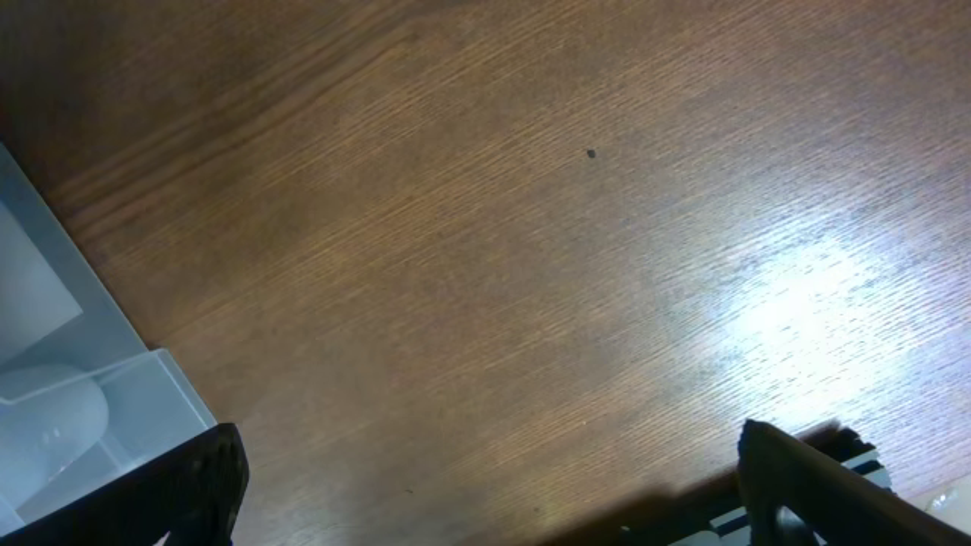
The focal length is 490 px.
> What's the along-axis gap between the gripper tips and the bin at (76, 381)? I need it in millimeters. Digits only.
169
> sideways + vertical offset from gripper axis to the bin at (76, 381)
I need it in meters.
0.248 to the left and 0.114 down
